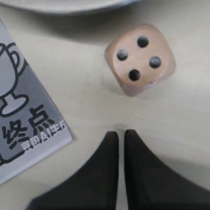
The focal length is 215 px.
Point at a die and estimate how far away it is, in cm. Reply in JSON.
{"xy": [141, 58], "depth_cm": 10.3}
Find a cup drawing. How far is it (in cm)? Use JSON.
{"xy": [12, 109], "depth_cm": 14.0}
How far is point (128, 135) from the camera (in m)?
0.108
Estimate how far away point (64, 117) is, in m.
0.138
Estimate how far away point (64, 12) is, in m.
0.089
